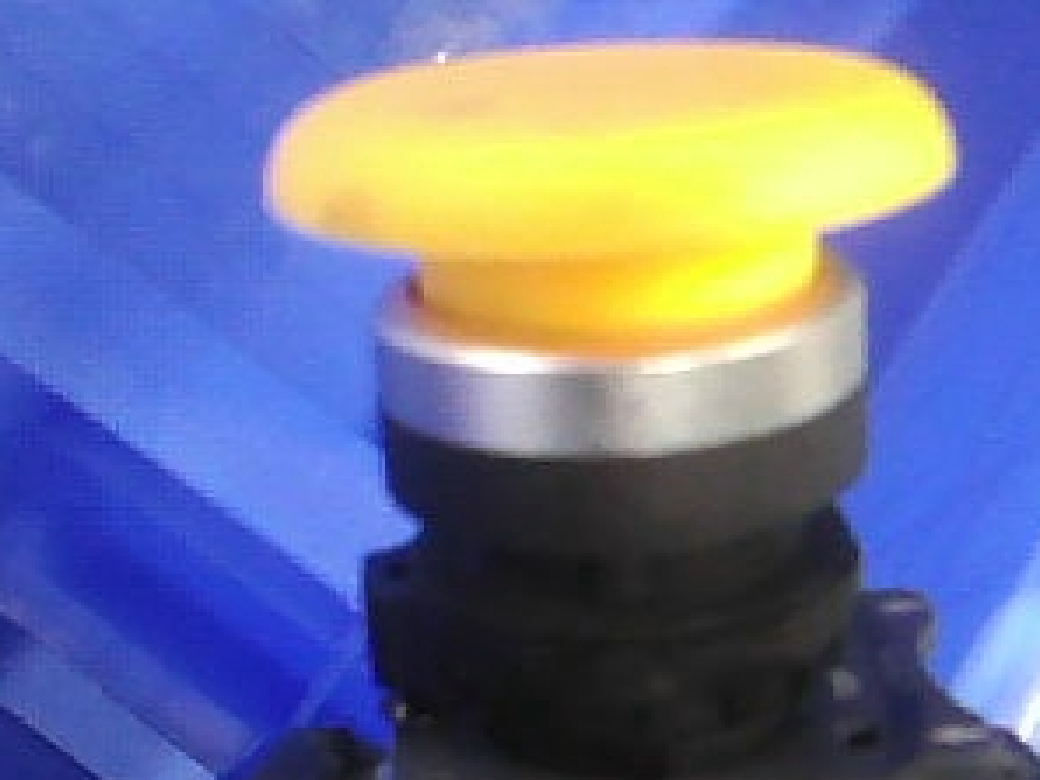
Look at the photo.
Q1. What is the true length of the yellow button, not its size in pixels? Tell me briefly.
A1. About 3.7 centimeters, I think.

